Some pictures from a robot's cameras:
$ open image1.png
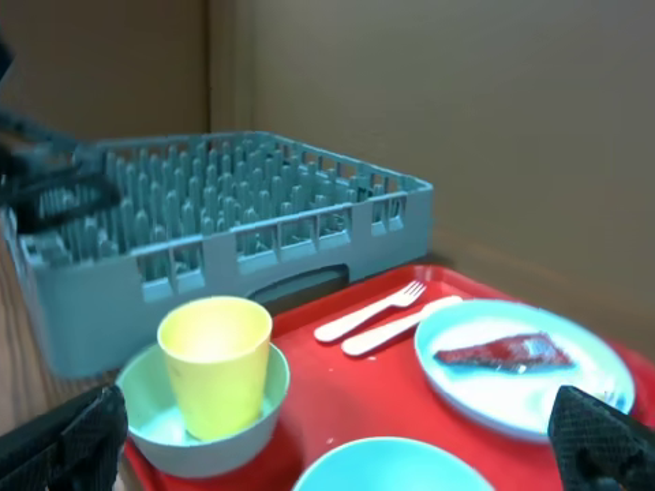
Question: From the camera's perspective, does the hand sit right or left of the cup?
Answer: right

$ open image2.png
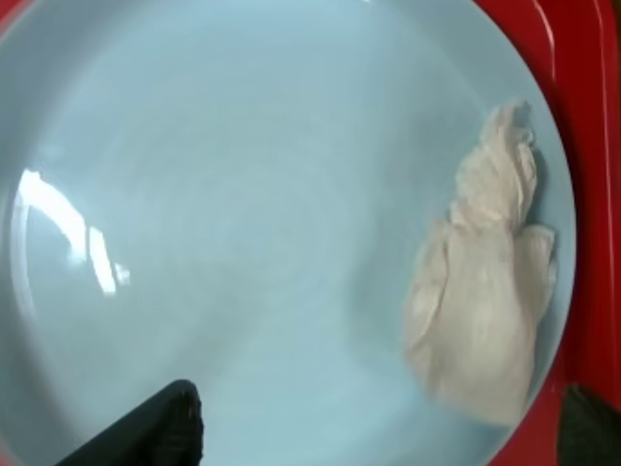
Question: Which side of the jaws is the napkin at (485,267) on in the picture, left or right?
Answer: right

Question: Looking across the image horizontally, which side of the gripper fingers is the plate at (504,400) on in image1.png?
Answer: right

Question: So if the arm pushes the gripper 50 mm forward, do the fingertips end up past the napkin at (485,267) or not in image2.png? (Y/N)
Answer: N

